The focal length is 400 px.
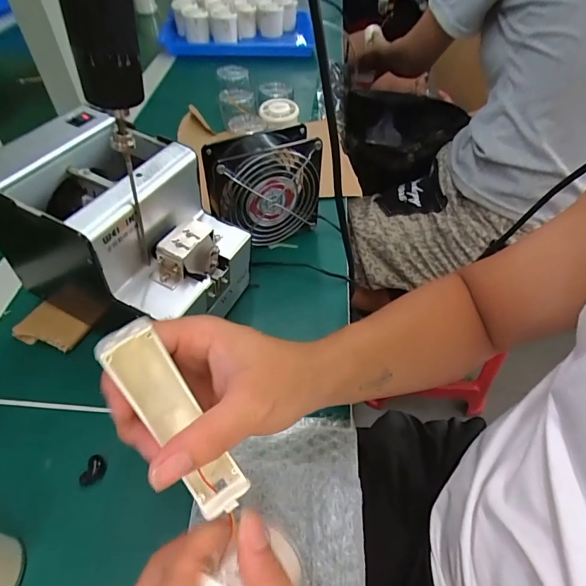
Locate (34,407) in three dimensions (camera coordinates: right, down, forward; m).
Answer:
(-0.223, 0.098, 0.346)

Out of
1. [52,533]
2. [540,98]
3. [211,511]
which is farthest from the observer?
[540,98]

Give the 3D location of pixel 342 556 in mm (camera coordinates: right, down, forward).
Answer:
(34, 181, 276)

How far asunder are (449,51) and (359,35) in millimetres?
1422

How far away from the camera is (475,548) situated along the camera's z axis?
0.314m

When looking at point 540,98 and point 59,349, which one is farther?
point 540,98

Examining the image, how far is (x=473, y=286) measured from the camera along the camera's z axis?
1.160 feet

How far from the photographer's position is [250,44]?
0.916 metres

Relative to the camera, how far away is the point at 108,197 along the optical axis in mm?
289

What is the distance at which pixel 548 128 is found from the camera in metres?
0.591

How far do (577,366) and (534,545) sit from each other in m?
0.127

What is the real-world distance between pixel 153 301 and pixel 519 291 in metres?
0.295

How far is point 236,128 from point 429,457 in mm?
495

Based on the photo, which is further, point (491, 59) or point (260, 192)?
point (491, 59)

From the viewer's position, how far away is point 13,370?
362 mm

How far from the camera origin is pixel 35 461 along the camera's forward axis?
0.328 m

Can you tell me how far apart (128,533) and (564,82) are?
29.01 inches

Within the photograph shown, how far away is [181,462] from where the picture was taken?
0.574ft

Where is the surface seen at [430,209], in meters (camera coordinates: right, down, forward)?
(0.265, -0.160, 0.773)

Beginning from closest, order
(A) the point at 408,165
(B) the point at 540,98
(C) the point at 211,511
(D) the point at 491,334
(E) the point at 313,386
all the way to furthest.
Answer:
(C) the point at 211,511 < (E) the point at 313,386 < (D) the point at 491,334 < (B) the point at 540,98 < (A) the point at 408,165

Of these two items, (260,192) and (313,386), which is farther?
(260,192)

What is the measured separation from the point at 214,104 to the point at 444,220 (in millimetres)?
468

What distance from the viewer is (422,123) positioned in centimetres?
92.5
